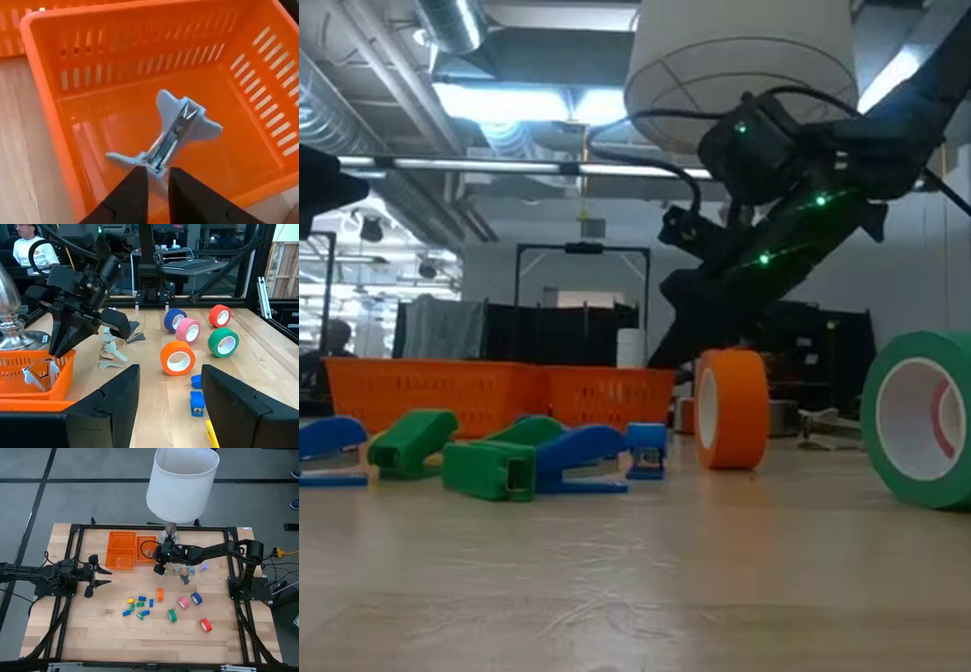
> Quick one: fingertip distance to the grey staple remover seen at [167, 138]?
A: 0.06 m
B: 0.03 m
B
